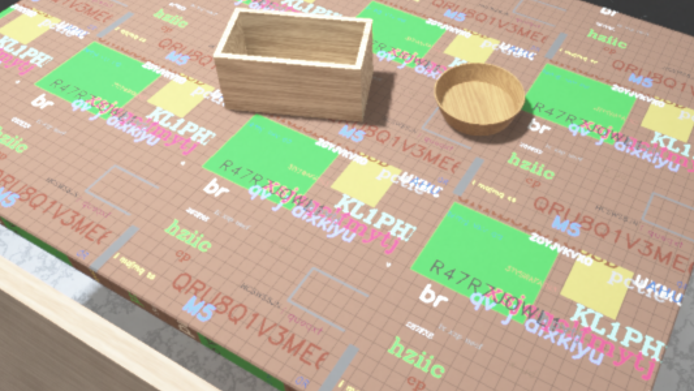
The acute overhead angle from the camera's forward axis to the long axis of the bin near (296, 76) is 77 degrees.
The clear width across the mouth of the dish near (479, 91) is 11.2 centimeters.
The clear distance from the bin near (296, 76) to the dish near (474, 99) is 8.7 centimeters.
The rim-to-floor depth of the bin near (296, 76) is 8.2 centimeters.
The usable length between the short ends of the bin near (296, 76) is 16.6 centimeters.
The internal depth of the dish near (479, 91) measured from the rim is 2.5 centimeters.
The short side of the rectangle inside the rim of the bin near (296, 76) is 8.6 centimeters.
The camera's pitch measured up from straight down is 39 degrees.
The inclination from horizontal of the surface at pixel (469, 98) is 0 degrees.
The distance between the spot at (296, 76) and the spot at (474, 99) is 23.4 centimeters.
